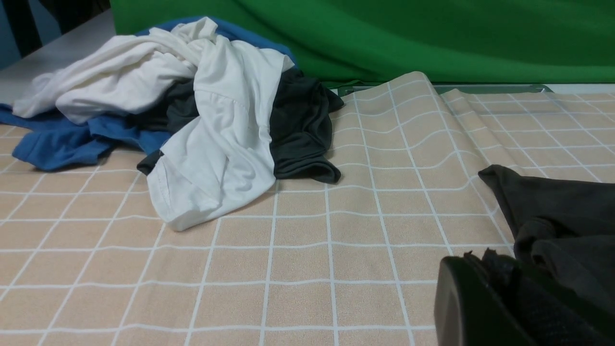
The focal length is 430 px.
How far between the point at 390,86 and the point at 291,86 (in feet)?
0.471

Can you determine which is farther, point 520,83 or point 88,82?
point 520,83

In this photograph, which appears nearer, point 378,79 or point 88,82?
point 88,82

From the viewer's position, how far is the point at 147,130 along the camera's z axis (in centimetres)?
49.5

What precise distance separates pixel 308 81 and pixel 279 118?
0.071 m

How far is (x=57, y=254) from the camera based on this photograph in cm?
34.2

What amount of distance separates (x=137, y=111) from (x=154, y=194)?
5.15 inches

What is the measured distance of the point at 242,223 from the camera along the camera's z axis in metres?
0.371

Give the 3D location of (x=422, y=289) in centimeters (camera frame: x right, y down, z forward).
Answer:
(7.9, 7.8, 30.6)

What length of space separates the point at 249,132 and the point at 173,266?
0.540ft

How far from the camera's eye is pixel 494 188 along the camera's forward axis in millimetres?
374

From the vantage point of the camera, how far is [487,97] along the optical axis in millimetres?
572

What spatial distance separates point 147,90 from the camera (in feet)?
1.527

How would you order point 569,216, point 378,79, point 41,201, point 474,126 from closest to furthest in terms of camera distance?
point 569,216 → point 41,201 → point 474,126 → point 378,79

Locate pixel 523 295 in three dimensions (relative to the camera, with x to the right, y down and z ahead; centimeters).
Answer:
(4.7, 2.6, 9.5)

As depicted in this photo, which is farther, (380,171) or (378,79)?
(378,79)

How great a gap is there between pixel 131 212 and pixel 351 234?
0.196 m

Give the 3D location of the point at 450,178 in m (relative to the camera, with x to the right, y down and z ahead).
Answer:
(0.135, 0.000, 0.414)

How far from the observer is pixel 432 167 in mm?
434

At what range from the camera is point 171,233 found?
0.362 metres

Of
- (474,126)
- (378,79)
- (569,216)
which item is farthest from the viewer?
(378,79)

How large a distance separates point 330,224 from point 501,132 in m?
0.252

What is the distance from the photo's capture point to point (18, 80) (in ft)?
1.991
